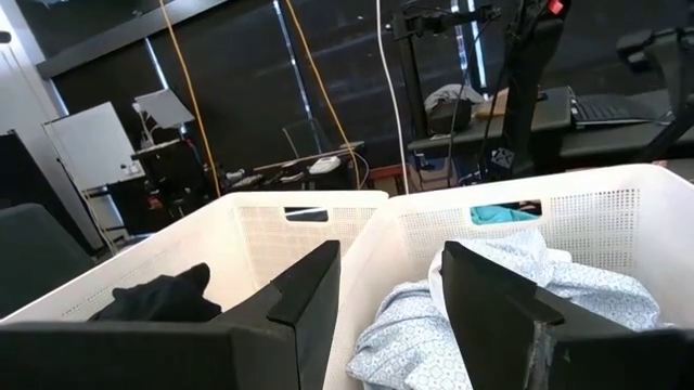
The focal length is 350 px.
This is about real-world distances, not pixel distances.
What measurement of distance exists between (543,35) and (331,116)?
2796 mm

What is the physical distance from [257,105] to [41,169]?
2335 mm

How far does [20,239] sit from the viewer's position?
1334 millimetres

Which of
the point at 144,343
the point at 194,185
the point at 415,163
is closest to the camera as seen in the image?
the point at 144,343

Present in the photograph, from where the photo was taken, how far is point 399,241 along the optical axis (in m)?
0.490

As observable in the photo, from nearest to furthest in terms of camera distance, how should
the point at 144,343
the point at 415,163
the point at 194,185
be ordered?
1. the point at 144,343
2. the point at 415,163
3. the point at 194,185

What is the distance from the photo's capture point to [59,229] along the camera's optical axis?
4.812 ft

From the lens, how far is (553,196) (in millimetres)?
429

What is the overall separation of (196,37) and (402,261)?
3576 mm

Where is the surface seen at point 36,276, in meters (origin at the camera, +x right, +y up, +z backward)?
(-1.200, -0.301, -1.328)

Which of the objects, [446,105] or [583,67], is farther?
[583,67]

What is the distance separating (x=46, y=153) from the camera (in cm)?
358.6

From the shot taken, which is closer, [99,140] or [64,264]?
[64,264]

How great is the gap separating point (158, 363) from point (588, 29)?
3283 mm

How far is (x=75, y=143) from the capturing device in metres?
3.495

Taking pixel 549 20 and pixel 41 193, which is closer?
pixel 549 20

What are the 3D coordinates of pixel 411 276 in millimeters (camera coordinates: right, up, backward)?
(90, -115, -514)

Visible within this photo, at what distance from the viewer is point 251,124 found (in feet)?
11.174

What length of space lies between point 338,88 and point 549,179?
295.1 centimetres

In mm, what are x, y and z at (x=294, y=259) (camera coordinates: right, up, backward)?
(-99, -109, -626)

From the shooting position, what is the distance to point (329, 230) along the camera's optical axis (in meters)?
0.578

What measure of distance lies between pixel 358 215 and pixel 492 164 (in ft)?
1.084

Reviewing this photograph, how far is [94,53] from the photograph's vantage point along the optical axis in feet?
11.519
